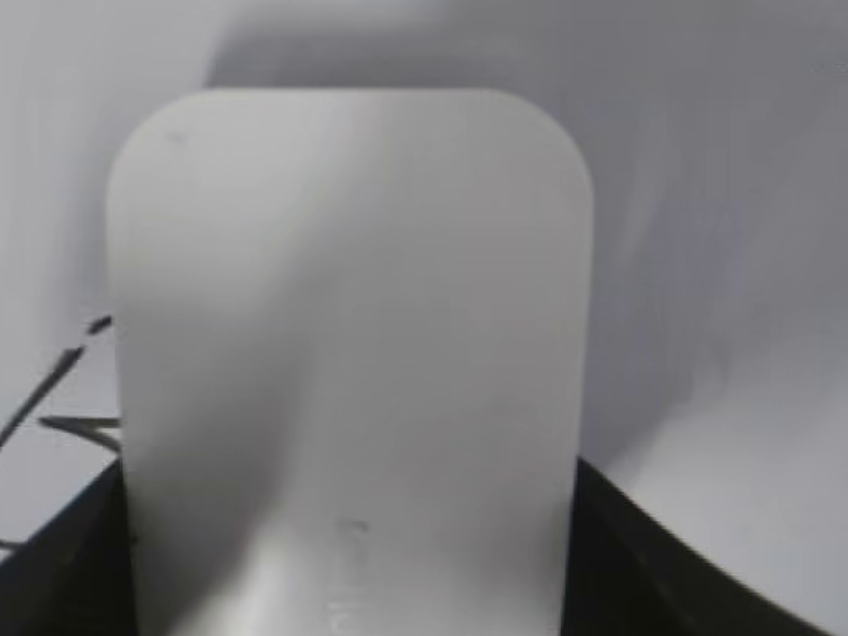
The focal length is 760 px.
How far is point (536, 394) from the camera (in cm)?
10.0
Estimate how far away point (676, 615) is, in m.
0.075
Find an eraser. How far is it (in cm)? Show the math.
Position in the image: (353, 390)
Edges: (123, 417), (578, 417)
Size in the image = 578 − 123 = 455 px
Real size ≈ 6.1 cm
Distance = focal length × real size / size in the image = 760 × 6.1 / 455 = 10.2 cm
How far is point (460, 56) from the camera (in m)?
0.121
